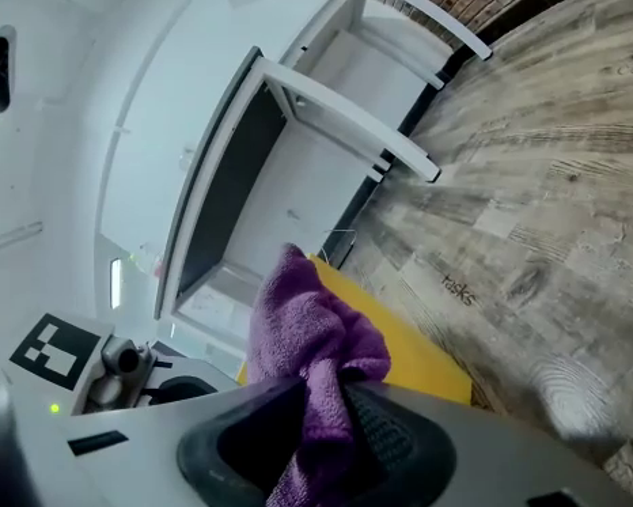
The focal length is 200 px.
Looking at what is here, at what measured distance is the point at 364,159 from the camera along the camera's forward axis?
1.308 metres

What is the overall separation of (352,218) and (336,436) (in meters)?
1.429

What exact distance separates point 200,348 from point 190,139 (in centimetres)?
276.0

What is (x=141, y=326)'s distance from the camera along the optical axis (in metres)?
2.725

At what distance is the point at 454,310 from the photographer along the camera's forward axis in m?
0.326

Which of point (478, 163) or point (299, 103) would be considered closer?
point (478, 163)

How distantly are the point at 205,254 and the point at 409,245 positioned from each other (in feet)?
3.522

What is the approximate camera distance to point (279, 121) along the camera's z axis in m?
1.087

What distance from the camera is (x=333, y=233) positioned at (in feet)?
4.842

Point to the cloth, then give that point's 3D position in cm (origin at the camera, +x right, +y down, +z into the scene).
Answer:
(309, 322), at (-0.4, 3.8, 10.9)

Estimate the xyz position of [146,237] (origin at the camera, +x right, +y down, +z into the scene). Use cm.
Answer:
(-148.2, -17.4, 150.5)

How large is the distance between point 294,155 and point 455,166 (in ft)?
3.331

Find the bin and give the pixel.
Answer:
[431,360]

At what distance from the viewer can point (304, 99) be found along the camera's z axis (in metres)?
1.151

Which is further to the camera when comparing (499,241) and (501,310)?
(499,241)

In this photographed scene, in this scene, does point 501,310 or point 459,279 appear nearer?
point 501,310

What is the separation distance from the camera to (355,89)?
115.9cm

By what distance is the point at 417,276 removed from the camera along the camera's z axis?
1.597 ft

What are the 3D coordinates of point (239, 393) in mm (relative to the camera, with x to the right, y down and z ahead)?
(-33, 59, 72)
